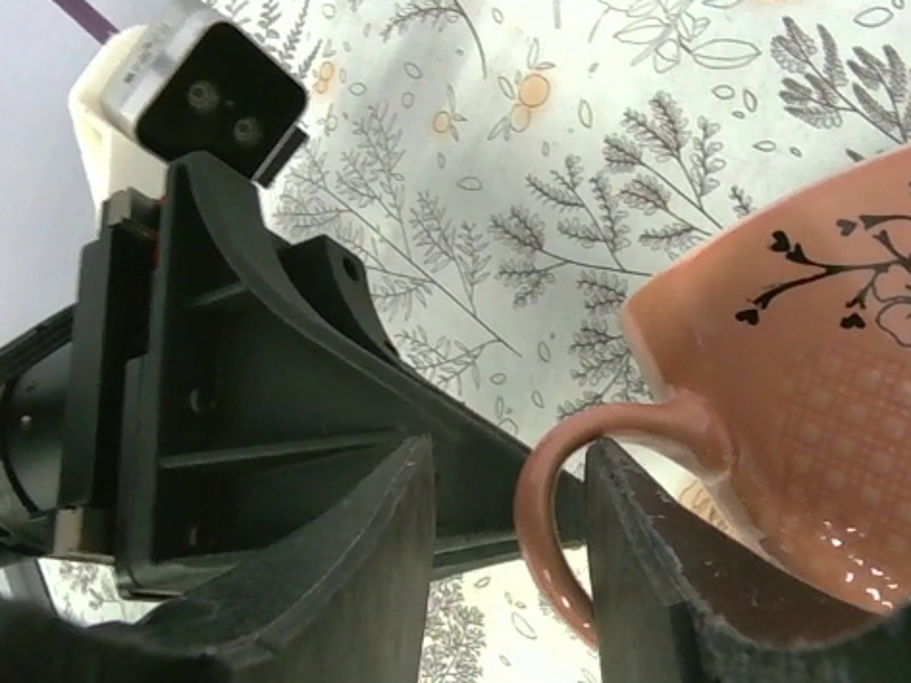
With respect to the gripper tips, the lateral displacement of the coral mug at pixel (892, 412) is 6 centimetres to the right.
